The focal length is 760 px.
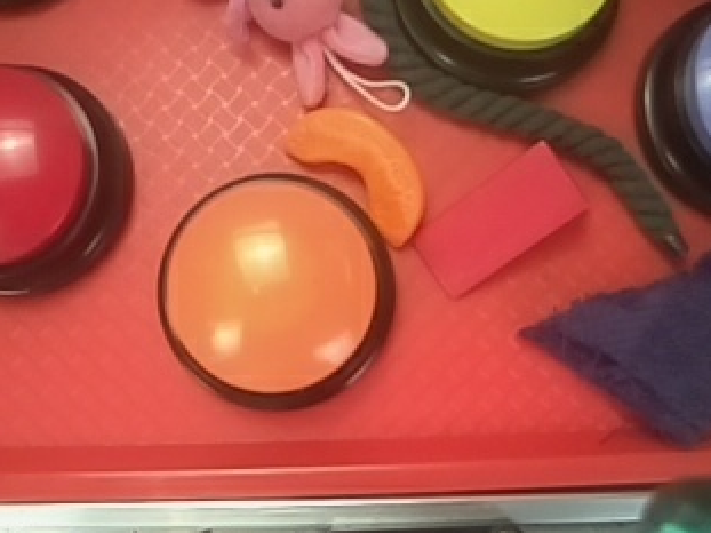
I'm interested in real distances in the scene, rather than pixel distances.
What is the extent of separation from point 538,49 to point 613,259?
0.085m

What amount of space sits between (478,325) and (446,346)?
15 mm

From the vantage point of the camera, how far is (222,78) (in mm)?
303

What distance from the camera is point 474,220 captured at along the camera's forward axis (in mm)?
288

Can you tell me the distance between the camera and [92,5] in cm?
30.7

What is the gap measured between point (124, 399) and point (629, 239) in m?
0.206

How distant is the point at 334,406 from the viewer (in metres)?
0.287

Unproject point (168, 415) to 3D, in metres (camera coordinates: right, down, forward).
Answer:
(-0.072, 0.057, 0.287)

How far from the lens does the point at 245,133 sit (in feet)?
0.986

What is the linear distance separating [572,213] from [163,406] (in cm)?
17.3

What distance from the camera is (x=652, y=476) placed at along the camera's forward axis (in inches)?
10.59

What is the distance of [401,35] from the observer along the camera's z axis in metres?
0.297

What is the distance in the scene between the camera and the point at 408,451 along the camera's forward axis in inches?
10.97

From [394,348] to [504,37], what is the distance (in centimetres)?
12.0

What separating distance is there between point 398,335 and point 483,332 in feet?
0.107

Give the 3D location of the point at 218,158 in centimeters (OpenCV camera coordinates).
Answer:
(-5.4, -4.2, 29.9)

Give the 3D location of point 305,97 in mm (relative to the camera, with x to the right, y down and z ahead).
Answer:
(-19, -65, 296)

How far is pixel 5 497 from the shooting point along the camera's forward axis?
0.271 meters
